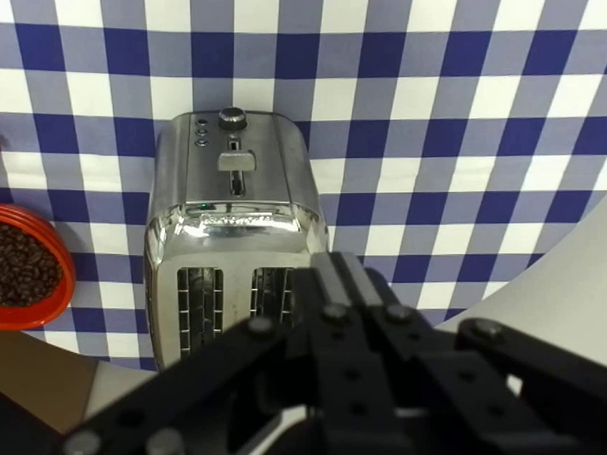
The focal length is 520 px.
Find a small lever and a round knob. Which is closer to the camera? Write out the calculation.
Small lever: at (236, 161), depth ≈ 39.8 cm
Round knob: at (232, 118), depth ≈ 47.1 cm
Comparison: 39.8 < 47.1
Closer to the camera: small lever
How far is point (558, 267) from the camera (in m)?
0.69
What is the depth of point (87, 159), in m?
0.56
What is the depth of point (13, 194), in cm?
57.7
